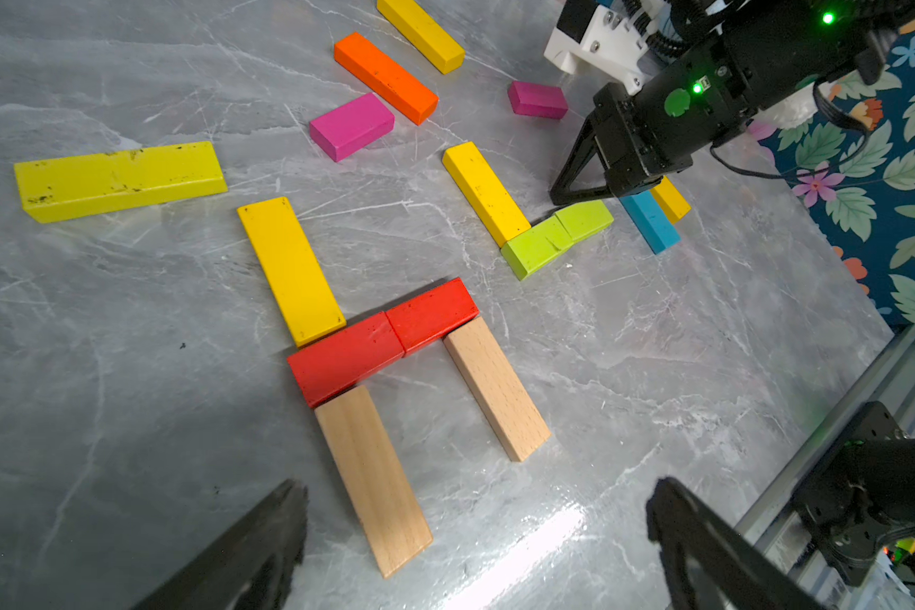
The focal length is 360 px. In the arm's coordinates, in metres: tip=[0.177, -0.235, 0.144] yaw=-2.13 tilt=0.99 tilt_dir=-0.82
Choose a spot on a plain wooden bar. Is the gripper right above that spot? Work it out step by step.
Plain wooden bar: pixel (371, 478)
Spot straight below the gripper: (409, 492)
Offset right in the picture: about -0.021 m
Offset up in the picture: about 0.006 m
Picture right, in the arm's axes = (cos(yaw), sin(yaw)) = (cos(-2.13), sin(-2.13)) = (-0.531, -0.848)
Picture up, in the arm's axes = (-sin(yaw), cos(yaw)) = (0.848, -0.531)
Move = offset right * picture right + offset up * picture up = -0.021 * (-0.531, -0.848) + 0.006 * (0.848, -0.531) = (0.016, 0.015) m
New position = tip + move = (0.177, -0.235) + (0.016, 0.015) = (0.193, -0.220) m
Distance to move = sqrt(0.016^2 + 0.015^2) = 0.022 m
Lined up (within 0.02 m)? 0.022 >= 0.02, so no
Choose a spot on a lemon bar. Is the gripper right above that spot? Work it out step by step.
Lemon bar: pixel (120, 180)
Spot straight below the gripper: (409, 492)
Offset right in the picture: about -0.180 m
Offset up in the picture: about 0.149 m
Picture right, in the arm's axes = (cos(yaw), sin(yaw)) = (cos(-2.13), sin(-2.13)) = (-0.531, -0.848)
Picture up, in the arm's axes = (-sin(yaw), cos(yaw)) = (0.848, -0.531)
Move = offset right * picture right + offset up * picture up = -0.180 * (-0.531, -0.848) + 0.149 * (0.848, -0.531) = (0.222, 0.074) m
New position = tip + move = (0.177, -0.235) + (0.222, 0.074) = (0.399, -0.161) m
Distance to move = sqrt(0.222^2 + 0.074^2) = 0.234 m
Lined up (within 0.02 m)? 0.234 >= 0.02, so no
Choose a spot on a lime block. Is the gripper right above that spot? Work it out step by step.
Lime block: pixel (585, 217)
Spot straight below the gripper: (409, 492)
Offset right in the picture: about 0.138 m
Offset up in the picture: about 0.207 m
Picture right, in the arm's axes = (cos(yaw), sin(yaw)) = (cos(-2.13), sin(-2.13)) = (-0.531, -0.848)
Picture up, in the arm's axes = (-sin(yaw), cos(yaw)) = (0.848, -0.531)
Move = offset right * picture right + offset up * picture up = 0.138 * (-0.531, -0.848) + 0.207 * (0.848, -0.531) = (0.102, -0.227) m
New position = tip + move = (0.177, -0.235) + (0.102, -0.227) = (0.279, -0.462) m
Distance to move = sqrt(0.102^2 + (-0.227)^2) = 0.249 m
Lined up (within 0.02 m)? 0.249 >= 0.02, so no
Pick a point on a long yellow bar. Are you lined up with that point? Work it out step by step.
Long yellow bar: pixel (483, 193)
Spot straight below the gripper: (409, 492)
Offset right in the picture: about 0.040 m
Offset up in the picture: about 0.206 m
Picture right, in the arm's axes = (cos(yaw), sin(yaw)) = (cos(-2.13), sin(-2.13)) = (-0.531, -0.848)
Picture up, in the arm's axes = (-sin(yaw), cos(yaw)) = (0.848, -0.531)
Move = offset right * picture right + offset up * picture up = 0.040 * (-0.531, -0.848) + 0.206 * (0.848, -0.531) = (0.153, -0.143) m
New position = tip + move = (0.177, -0.235) + (0.153, -0.143) = (0.330, -0.378) m
Distance to move = sqrt(0.153^2 + (-0.143)^2) = 0.209 m
Lined up (within 0.02 m)? 0.209 >= 0.02, so no
